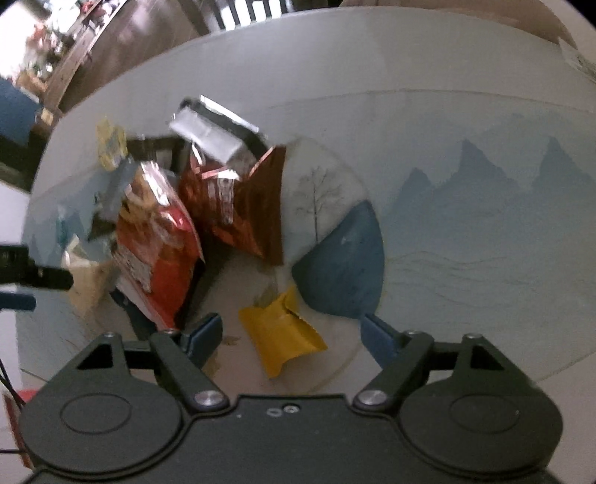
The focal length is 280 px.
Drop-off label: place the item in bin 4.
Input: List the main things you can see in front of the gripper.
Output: There is a shiny red bag, a shiny brown-red packet, a small yellow packet and some other clutter.
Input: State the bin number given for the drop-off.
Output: Bin 4
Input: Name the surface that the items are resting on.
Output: A table with a landscape design
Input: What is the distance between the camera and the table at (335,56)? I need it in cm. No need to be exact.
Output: 24 cm.
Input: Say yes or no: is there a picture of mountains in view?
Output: Yes, there is.
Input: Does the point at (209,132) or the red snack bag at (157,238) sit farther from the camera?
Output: The point at (209,132).
